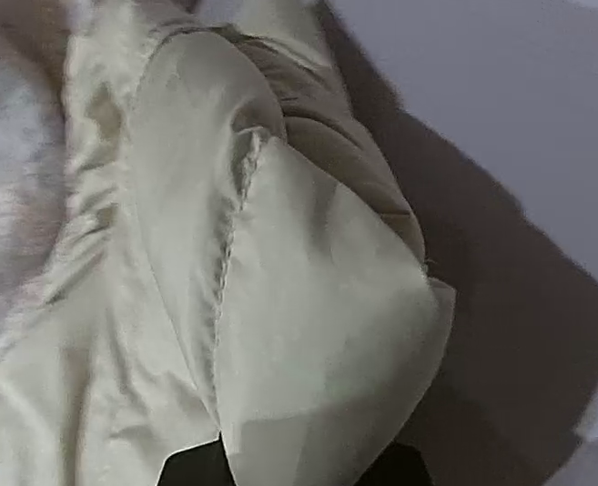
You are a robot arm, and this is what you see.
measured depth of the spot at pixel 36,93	27.1 cm
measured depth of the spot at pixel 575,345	14.0 cm
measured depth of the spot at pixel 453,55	17.0 cm
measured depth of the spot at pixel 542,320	14.8 cm
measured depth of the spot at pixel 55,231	32.0 cm
